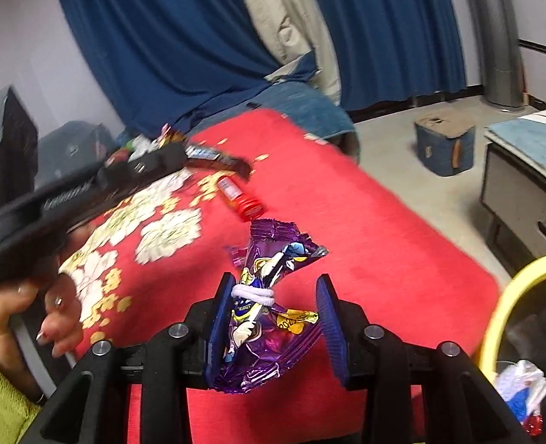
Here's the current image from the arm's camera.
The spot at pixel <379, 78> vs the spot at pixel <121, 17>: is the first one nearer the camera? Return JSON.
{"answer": false}
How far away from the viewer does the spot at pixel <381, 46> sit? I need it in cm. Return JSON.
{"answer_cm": 139}
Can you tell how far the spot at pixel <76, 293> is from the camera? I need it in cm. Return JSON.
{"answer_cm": 14}
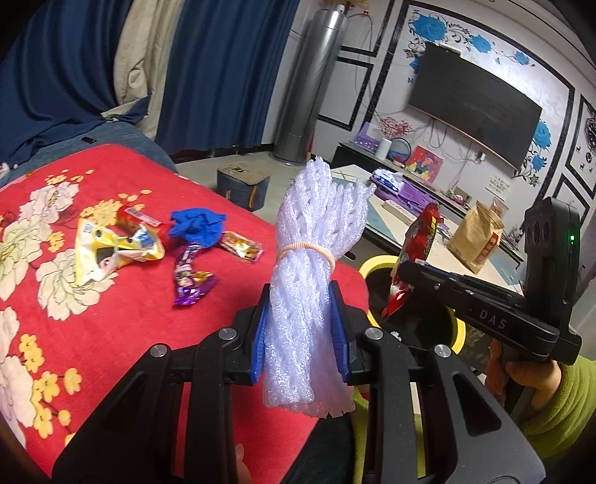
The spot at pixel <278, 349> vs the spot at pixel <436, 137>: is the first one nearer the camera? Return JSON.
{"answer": true}
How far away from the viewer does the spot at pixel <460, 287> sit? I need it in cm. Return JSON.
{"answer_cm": 13}
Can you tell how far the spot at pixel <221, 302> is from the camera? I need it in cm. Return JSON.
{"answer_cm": 21}
